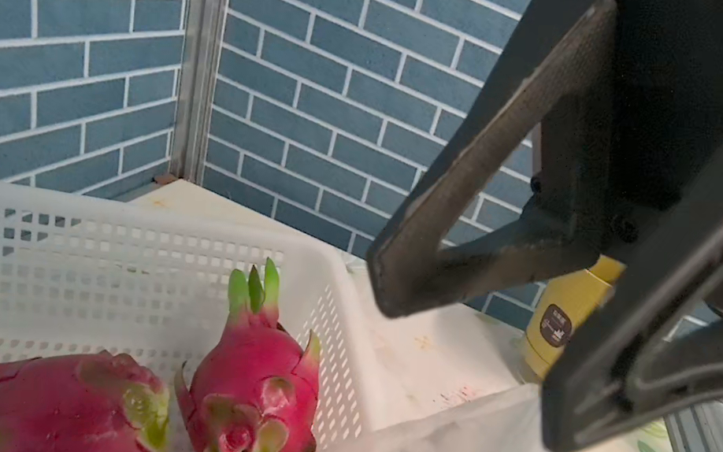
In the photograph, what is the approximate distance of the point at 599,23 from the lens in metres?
0.109

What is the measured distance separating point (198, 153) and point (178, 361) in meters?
0.381

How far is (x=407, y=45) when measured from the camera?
65.7 centimetres

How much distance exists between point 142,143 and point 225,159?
113mm

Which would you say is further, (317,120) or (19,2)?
(317,120)

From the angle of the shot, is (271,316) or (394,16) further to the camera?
(394,16)

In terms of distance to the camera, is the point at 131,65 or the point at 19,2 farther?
the point at 131,65

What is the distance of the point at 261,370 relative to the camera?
35.9 cm

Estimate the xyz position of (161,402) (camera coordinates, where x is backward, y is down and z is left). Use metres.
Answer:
(-0.330, 0.098, 0.114)

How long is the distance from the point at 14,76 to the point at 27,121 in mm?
44

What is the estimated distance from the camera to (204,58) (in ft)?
2.412

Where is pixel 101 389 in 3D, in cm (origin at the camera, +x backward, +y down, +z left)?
(-31.3, 8.5, 13.8)

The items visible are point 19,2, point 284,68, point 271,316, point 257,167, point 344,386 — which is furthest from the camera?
point 257,167

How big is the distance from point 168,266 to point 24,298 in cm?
10.5

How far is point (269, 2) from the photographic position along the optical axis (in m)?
0.702

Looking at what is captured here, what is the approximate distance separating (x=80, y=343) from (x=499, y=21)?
516 mm

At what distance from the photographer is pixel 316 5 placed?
2.236 ft

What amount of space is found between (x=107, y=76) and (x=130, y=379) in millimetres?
399

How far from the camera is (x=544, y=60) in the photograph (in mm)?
107

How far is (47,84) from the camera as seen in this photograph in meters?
0.560

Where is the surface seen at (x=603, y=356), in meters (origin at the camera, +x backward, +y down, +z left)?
(-0.078, 0.019, -0.038)

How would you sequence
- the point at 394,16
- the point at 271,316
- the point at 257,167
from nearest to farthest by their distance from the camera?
1. the point at 271,316
2. the point at 394,16
3. the point at 257,167

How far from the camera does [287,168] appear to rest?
0.774 meters
